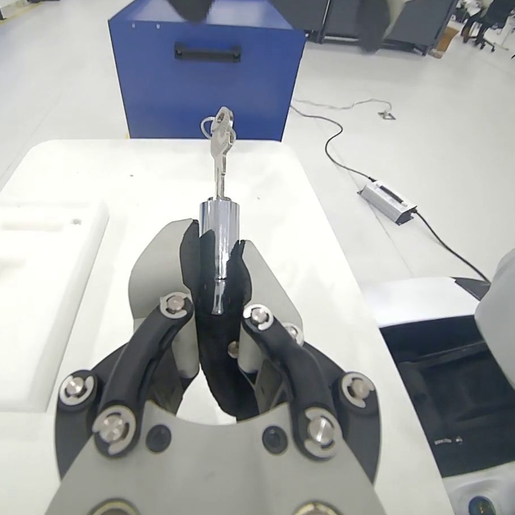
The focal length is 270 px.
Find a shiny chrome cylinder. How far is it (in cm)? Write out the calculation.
Pixel: (219, 214)
Edges: (219, 198), (219, 314)
Size in pixels = 314 - 198 = 116 px
True size: about 5.0 cm
Distance from the camera = focal length * true size / size in pixels = 270 * 5.0 / 116 = 11.6 cm
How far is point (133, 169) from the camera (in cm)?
55.9
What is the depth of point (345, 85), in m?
2.664
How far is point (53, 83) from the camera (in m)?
2.311
